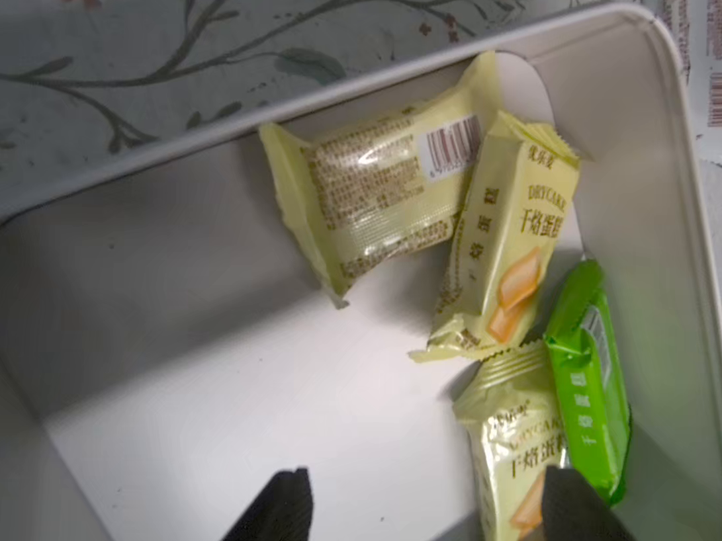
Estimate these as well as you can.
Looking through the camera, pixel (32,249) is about 12.9 centimeters away.
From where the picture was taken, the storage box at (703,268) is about 12.3 centimeters away.
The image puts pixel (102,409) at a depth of 13.9 centimeters.
